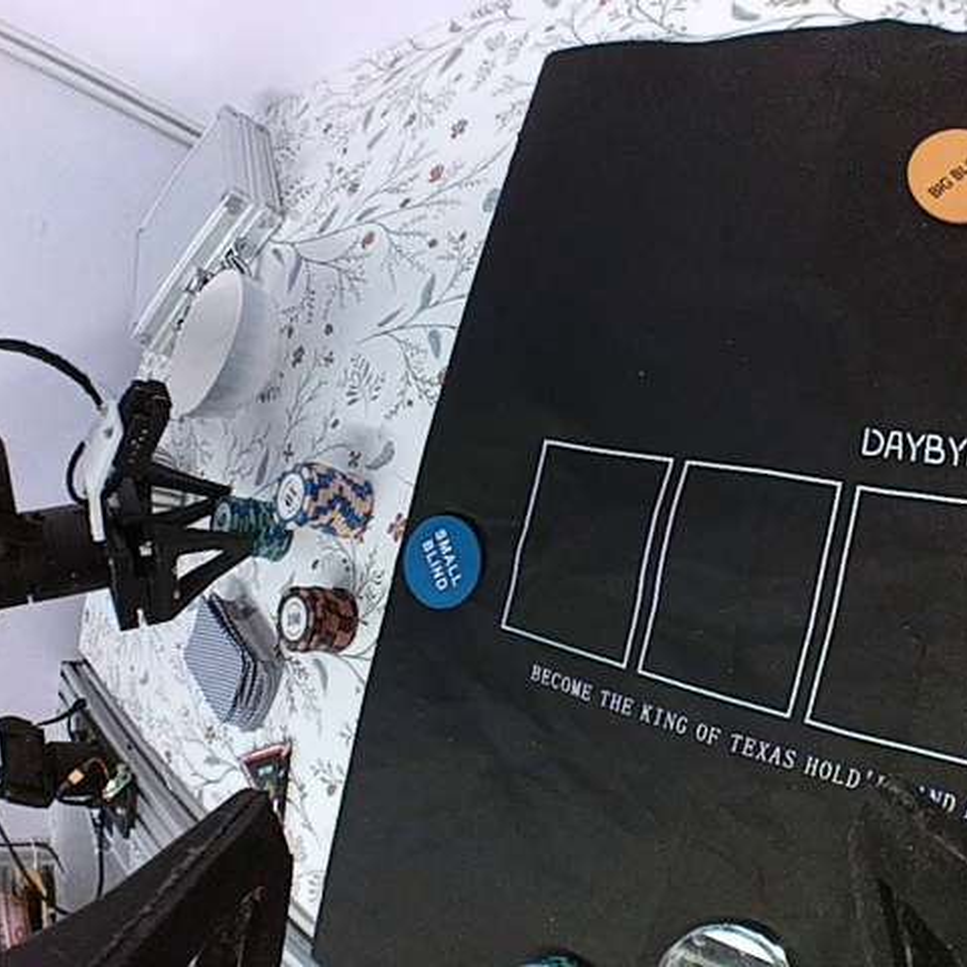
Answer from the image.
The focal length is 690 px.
(1) How far does the hand need to go straight ahead to be even with the glossy blue button seen at (x=444, y=553) in mm? Roughly is fine.
Solution: 244 millimeters
(2) Is the white bowl seen at (x=228, y=347) positioned less than 270 millimeters from the arm's fingertips? Reply YES or NO.
Solution: NO
(3) Need to know: does aligning with the glossy blue button seen at (x=444, y=553) require a leftward move of the jaws? Reply YES or NO.
Solution: YES
